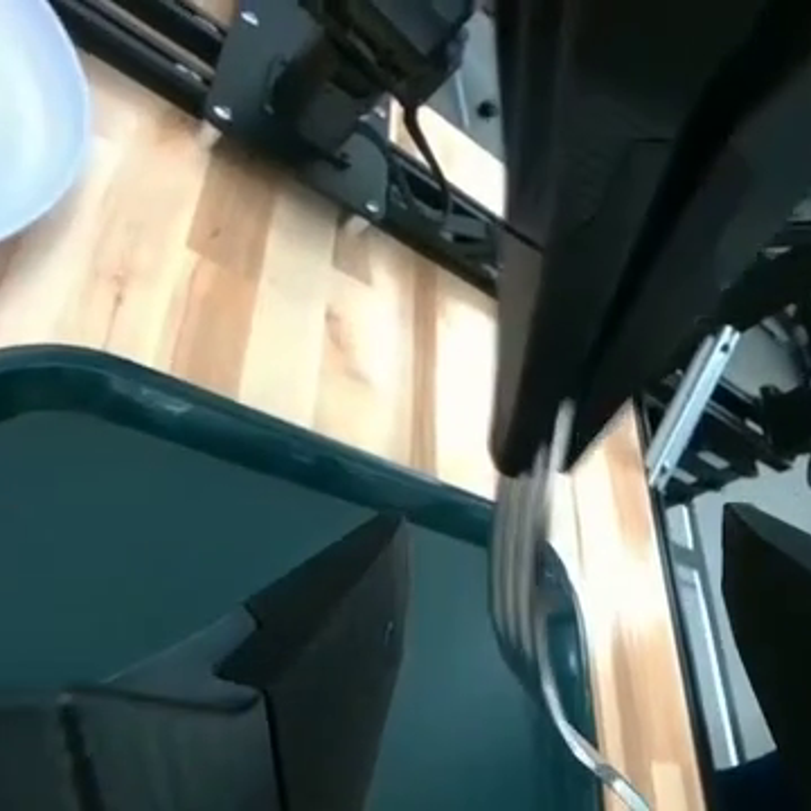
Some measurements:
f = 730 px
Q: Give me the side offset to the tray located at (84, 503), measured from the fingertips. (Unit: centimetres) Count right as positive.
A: -17.6
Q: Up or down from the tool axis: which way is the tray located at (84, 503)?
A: down
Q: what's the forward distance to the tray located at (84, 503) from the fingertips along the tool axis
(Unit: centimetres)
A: 16.6
